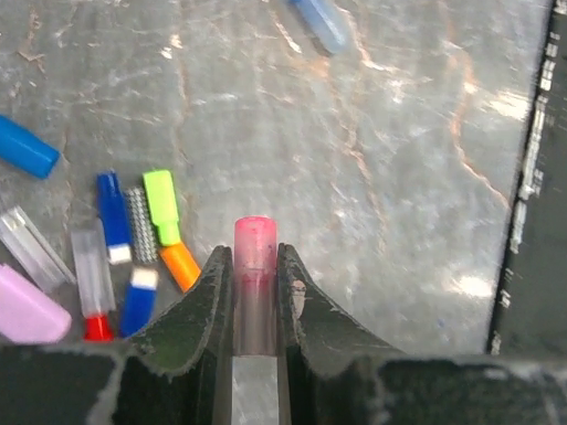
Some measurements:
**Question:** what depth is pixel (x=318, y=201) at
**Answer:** 25.4 cm

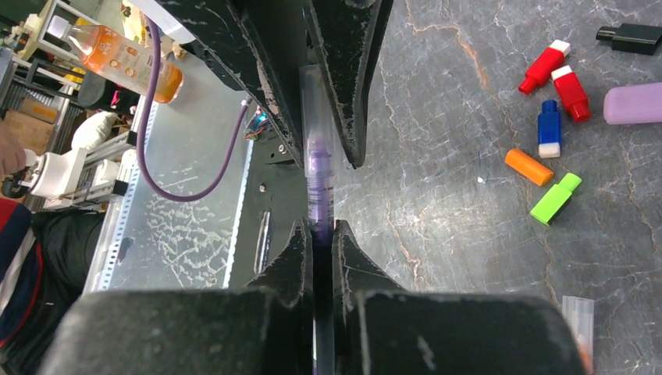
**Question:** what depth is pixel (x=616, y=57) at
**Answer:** 22.3 cm

